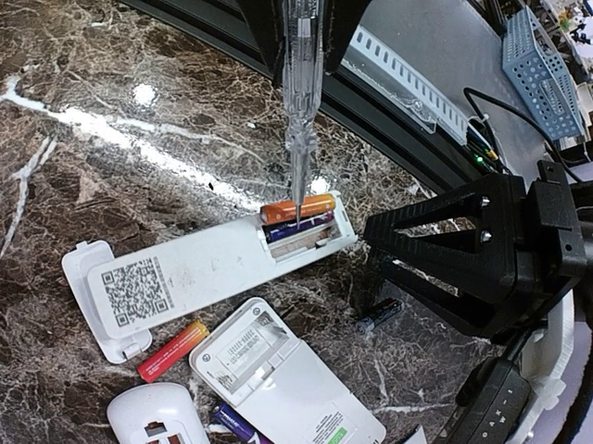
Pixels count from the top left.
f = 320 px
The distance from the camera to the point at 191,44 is 18.3 cm.
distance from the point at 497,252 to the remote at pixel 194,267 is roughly 13.6 cm
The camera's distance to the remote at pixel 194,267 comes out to 14.1 cm.
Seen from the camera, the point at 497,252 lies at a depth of 11.9 cm.
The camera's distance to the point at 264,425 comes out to 14.5 cm.
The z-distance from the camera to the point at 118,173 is 15.0 cm.
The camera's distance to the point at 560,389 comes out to 8.4 cm.
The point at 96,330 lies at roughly 12.5 cm from the camera.
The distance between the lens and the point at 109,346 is 12.7 cm.
